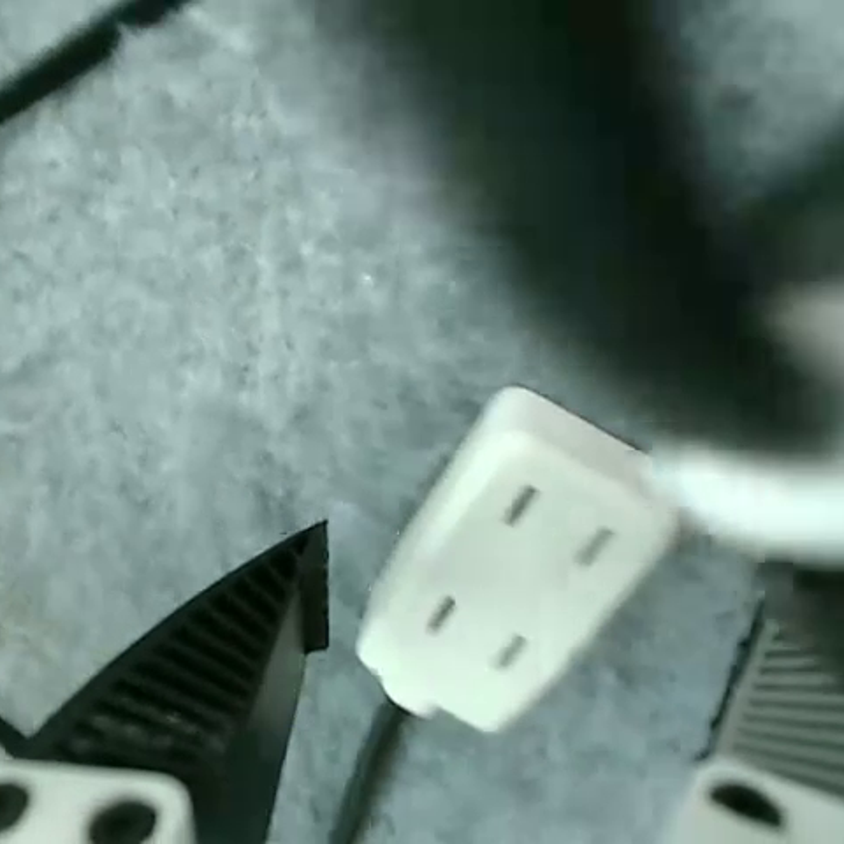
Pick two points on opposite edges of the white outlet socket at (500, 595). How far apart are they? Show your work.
Real size ≈ 5.4 cm
Endpoints: (422, 716), (606, 434)
Size in pixels = sqrt((606 - 422)^2 + (716 - 434)^2) = 337 px
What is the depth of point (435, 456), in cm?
12.7
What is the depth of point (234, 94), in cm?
11.3
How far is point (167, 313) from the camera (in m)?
0.13
